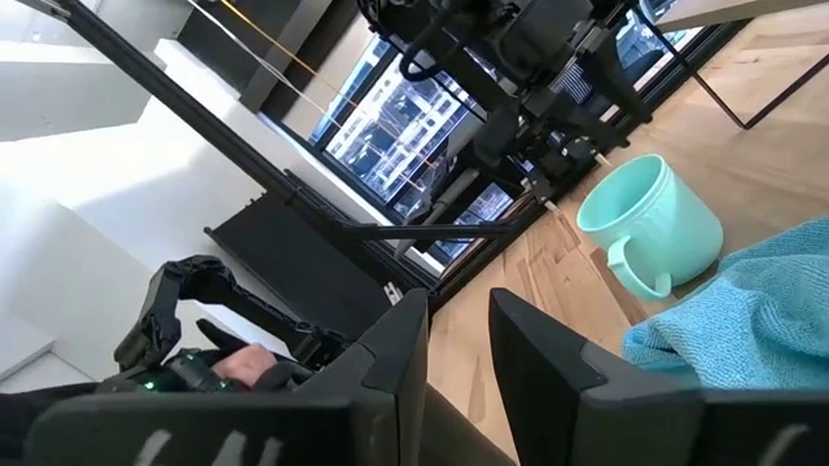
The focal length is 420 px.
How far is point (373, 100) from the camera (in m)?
3.543
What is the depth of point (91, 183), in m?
3.048
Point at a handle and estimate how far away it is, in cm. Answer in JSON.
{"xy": [617, 259], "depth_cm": 33.8}
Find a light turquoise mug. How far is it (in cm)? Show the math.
Position in the image: (645, 219)
Edges: (608, 266), (690, 191)
Apparent size = sqrt((690 - 608)^2 + (266 - 191)^2) = 111 px
Real size: about 8.9 cm
Depth = focal length * real size / apparent size = 420 * 8.9 / 111 = 33.7 cm
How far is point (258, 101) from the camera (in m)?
3.560
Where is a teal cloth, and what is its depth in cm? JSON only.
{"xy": [738, 337], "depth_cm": 21.5}
